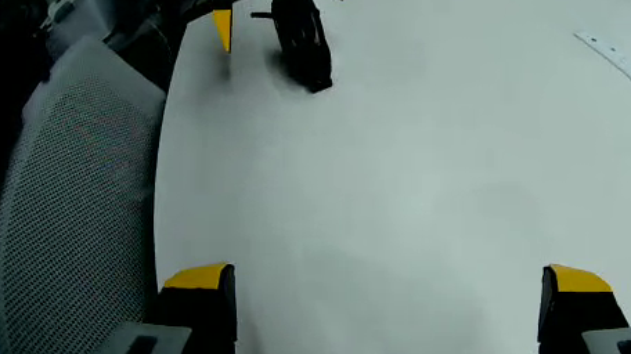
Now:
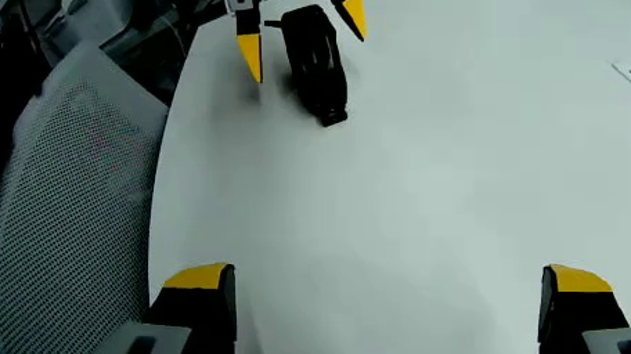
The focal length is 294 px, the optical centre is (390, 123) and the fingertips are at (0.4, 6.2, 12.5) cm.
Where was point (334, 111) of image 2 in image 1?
[320, 81]
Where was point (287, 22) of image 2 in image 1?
[275, 7]
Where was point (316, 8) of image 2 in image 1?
out of view
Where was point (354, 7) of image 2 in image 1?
out of view
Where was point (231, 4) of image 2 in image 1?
out of view
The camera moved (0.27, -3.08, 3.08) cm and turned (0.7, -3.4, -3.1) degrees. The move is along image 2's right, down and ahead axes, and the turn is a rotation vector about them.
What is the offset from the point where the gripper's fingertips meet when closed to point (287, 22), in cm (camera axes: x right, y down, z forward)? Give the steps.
In image 1: (275, 7)
Lens distortion: too large to triangulate
Estimated depth ~ 24.7 cm
Right of the camera ~ -9.5 cm
Down from the camera ~ -9.3 cm
From the fingertips = (right, down, depth) - fingertips = (-9.5, -9.3, 24.7) - (0.4, 6.2, 12.5) = (-9.9, -15.5, 12.2) cm
Between the fingers? no
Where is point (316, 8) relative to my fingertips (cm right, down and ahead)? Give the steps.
In image 1: out of view, so can't triangulate
Estimated depth ~ 26.3 cm
Right of the camera ~ -7.2 cm
Down from the camera ~ -11.1 cm
From the fingertips = (right, down, depth) - fingertips = (-7.2, -11.1, 26.3) - (0.4, 6.2, 12.5) = (-7.6, -17.3, 13.8) cm
Between the fingers? no
